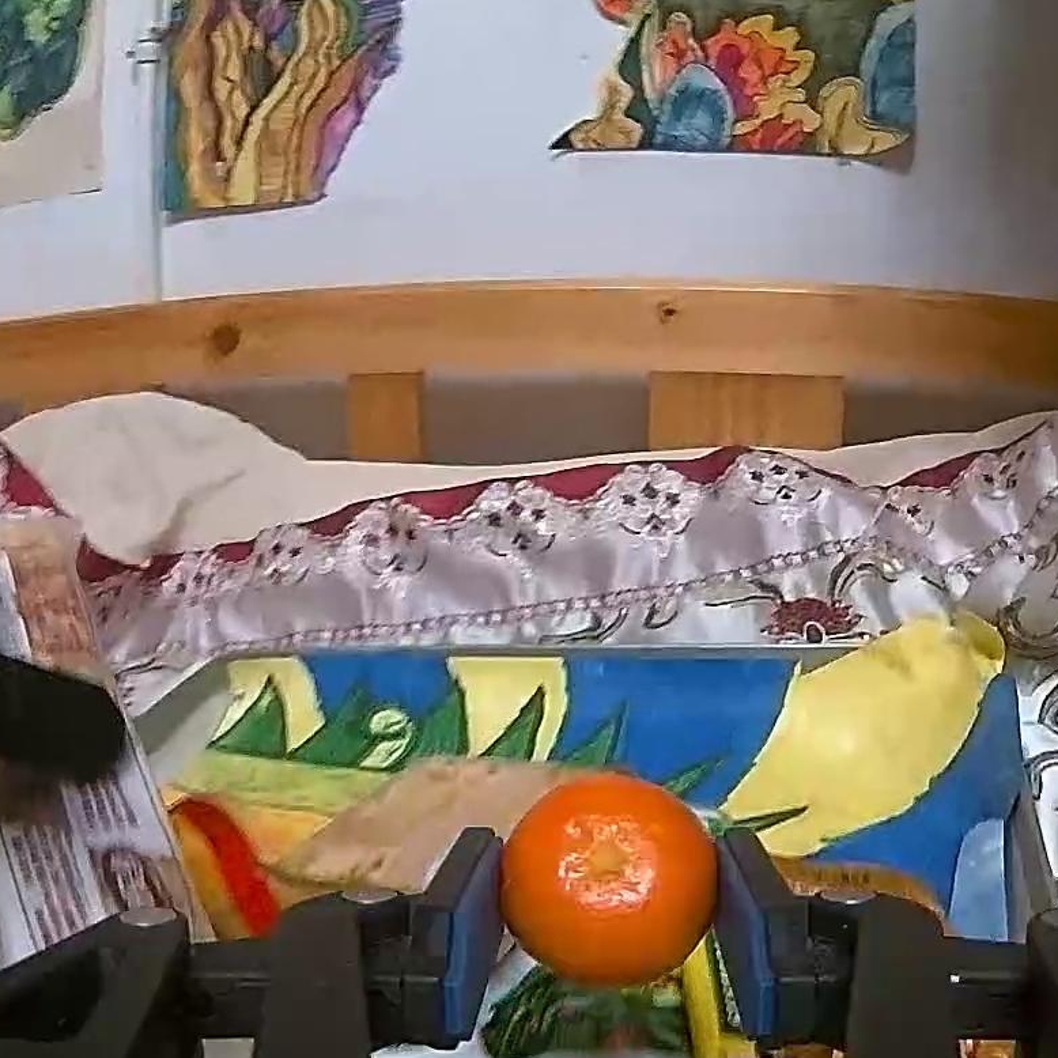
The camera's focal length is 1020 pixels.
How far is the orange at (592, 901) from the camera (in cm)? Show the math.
Real size ≈ 2.9 cm
Endpoints: (543, 964), (674, 799)
Size in the image = √((674 - 543)² + (964 - 799)²) = 211 px
Distance = focal length × real size / size in the image = 1020 × 2.9 / 211 = 14.0 cm
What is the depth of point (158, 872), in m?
0.17
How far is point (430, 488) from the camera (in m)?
0.57
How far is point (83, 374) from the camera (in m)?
0.63
